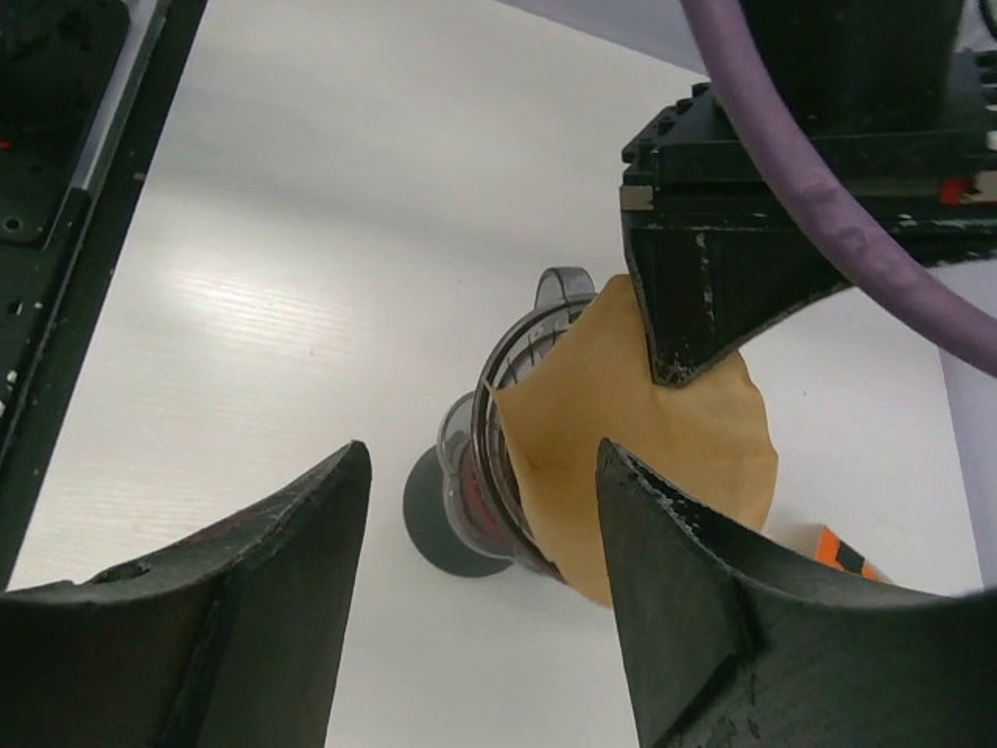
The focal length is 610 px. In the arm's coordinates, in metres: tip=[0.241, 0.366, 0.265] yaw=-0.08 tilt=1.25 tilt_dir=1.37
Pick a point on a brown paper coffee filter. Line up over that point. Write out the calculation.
Brown paper coffee filter: at (589, 393)
Where the gripper would land: (347, 548)
Gap right in the picture ≈ 0.061 m
Gap up in the picture ≈ 0.043 m
Picture right, in the arm's axes = (cos(yaw), sin(yaw)) = (cos(-0.08), sin(-0.08)) = (0.997, -0.080)
Picture up, in the arm's axes = (-sin(yaw), cos(yaw)) = (0.080, 0.997)
Move = gap right × picture right + gap up × picture up = 0.061 × (0.997, -0.080) + 0.043 × (0.080, 0.997) = (0.064, 0.038) m
New position = tip + move = (0.241, 0.366) + (0.064, 0.038) = (0.305, 0.404) m
Length of the move = √(0.064² + 0.038²) = 0.074 m
Lined up before moving (within 0.02 m)? 0.074 ≥ 0.02, so no
